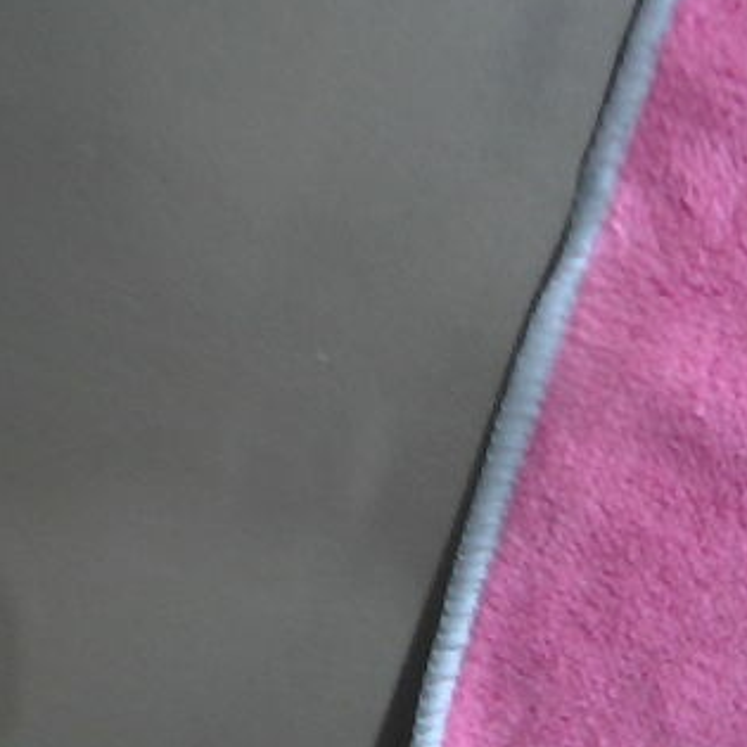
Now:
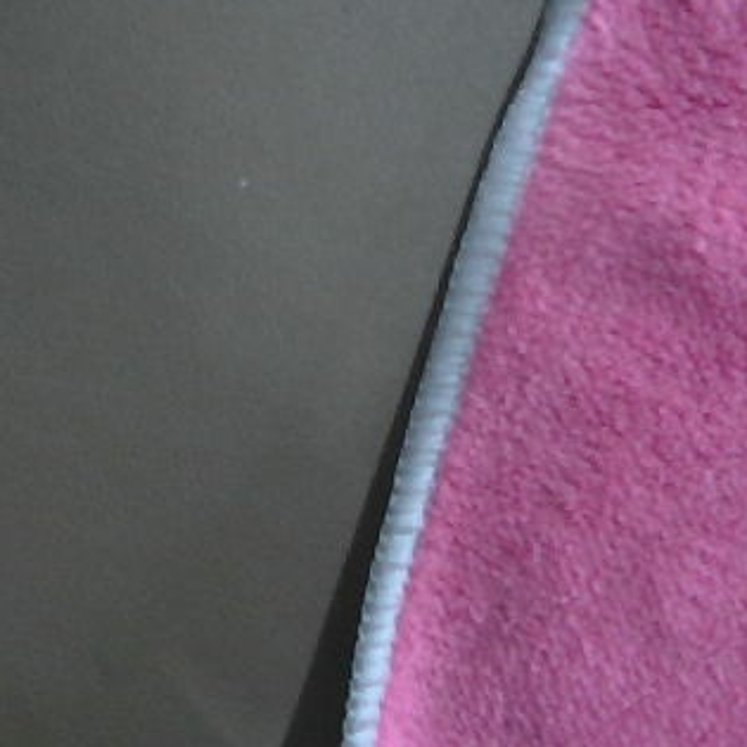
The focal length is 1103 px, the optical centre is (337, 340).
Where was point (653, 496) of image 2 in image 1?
[660, 616]
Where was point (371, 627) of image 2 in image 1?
[424, 728]
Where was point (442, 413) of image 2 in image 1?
[485, 549]
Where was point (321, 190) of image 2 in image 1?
[386, 364]
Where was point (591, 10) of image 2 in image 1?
[611, 217]
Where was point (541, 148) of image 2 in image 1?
[569, 329]
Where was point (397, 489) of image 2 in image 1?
[446, 612]
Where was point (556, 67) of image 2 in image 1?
[581, 263]
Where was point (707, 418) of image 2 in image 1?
[705, 551]
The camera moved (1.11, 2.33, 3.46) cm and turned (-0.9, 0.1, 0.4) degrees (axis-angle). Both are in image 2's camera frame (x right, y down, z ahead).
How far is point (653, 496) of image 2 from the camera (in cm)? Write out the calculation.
Match in image 1: (660, 616)
Lens distortion: small
With the camera's turn undone = (660, 616) rotated by (0.9, -0.1, -0.4) degrees = (659, 595)
Disparity in y = 595 − 496 = 99 px
Pixels from centre = 595 − 340 = 255 px
Depth = (focal length × move down − pixels from centre × move ahead) ÷ disparity = (1103 × 2.33 − 255 × 3.46) ÷ 99 = (2569.99 − 882.3) ÷ 99 = 1687.69 ÷ 99 = 17.0 cm
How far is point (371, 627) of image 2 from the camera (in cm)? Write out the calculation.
Match in image 1: (424, 728)
Lens distortion: small
With the camera's turn undone = (424, 728) rotated by (0.9, -0.1, -0.4) degrees = (424, 708)
Disparity in y = 708 − 627 = 81 px
Pixels from centre = 708 − 340 = 368 px
Depth = (focal length × move down − pixels from centre × move ahead) ÷ disparity = (1103 × 2.33 − 368 × 3.46) ÷ 81 = (2569.99 − 1273.28) ÷ 81 = 1296.71 ÷ 81 = 16.0 cm
